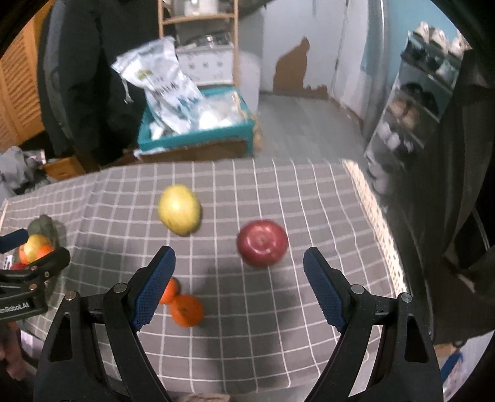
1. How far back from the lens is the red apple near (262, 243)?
Approx. 24.7 cm.
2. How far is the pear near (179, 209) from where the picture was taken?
Approx. 27.6 cm.
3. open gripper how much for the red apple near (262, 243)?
Approx. 7.0 cm.
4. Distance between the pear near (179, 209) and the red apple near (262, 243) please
Approx. 13.1 cm.
